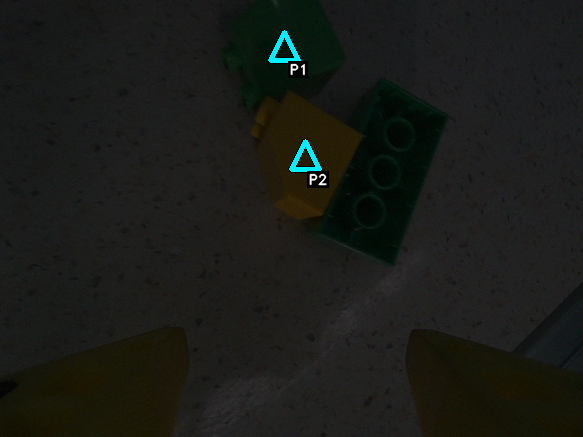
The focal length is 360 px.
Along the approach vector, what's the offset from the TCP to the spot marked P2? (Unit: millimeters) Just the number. 45
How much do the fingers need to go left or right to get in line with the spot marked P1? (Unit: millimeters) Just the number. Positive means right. -5
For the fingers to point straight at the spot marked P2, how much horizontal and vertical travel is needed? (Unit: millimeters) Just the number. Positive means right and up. [2, 38]
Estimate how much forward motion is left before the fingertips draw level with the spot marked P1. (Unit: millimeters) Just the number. 69
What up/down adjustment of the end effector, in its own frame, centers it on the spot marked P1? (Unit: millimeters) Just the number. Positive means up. 70
